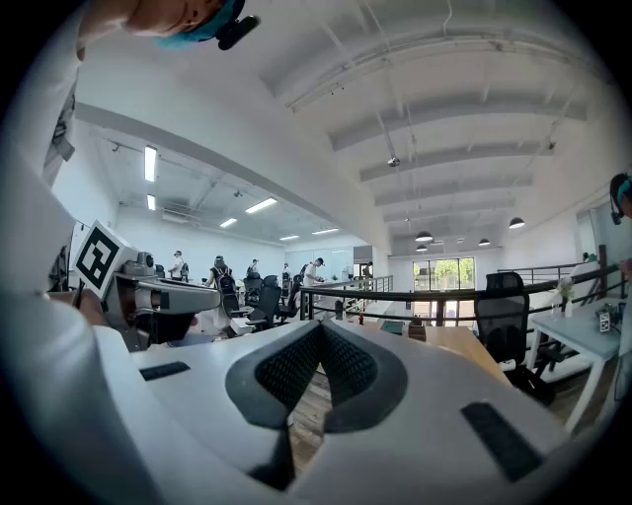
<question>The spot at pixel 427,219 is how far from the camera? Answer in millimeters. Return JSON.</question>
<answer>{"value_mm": 5594}</answer>
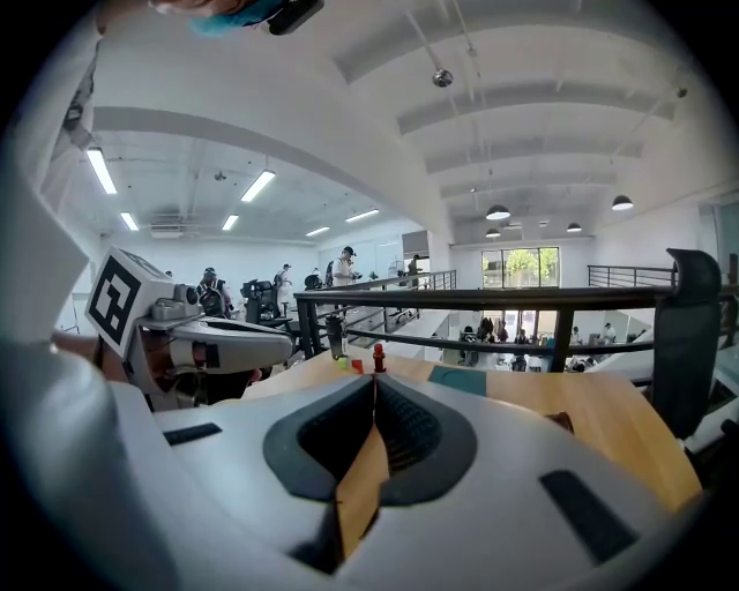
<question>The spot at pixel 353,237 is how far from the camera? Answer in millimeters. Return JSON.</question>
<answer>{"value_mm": 6036}</answer>
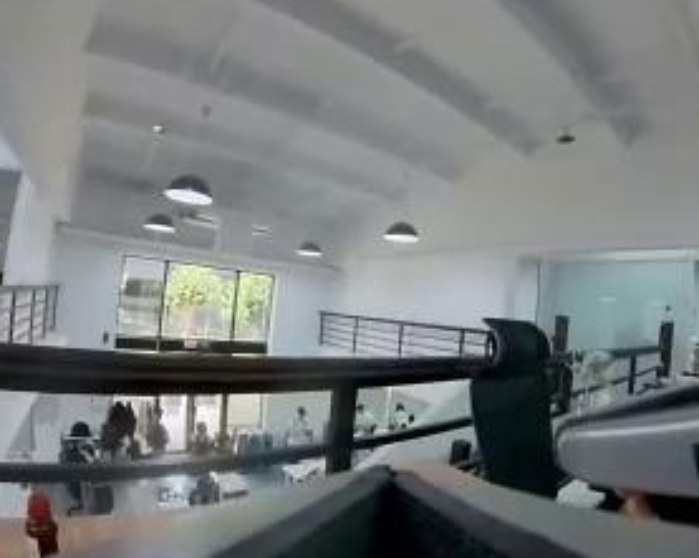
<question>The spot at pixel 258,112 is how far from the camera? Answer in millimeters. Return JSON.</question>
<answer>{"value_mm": 4767}</answer>
